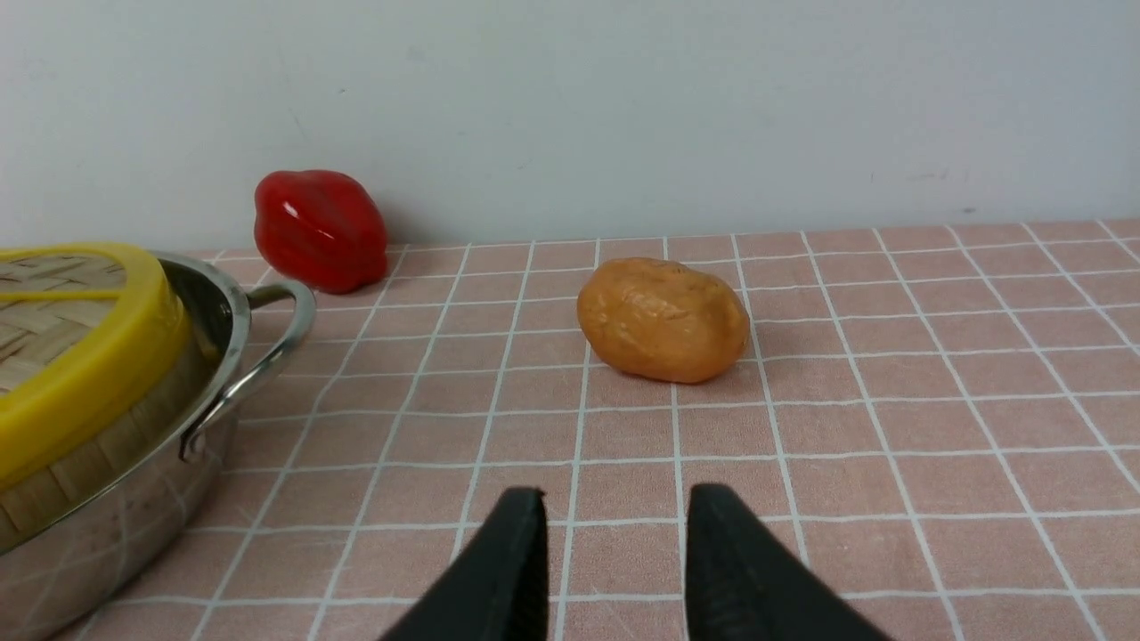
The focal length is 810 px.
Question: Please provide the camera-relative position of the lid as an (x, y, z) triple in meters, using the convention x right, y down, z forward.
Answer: (-0.207, -0.009, 0.341)

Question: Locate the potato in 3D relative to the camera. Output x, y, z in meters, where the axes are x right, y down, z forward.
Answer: (0.037, -0.009, 0.390)

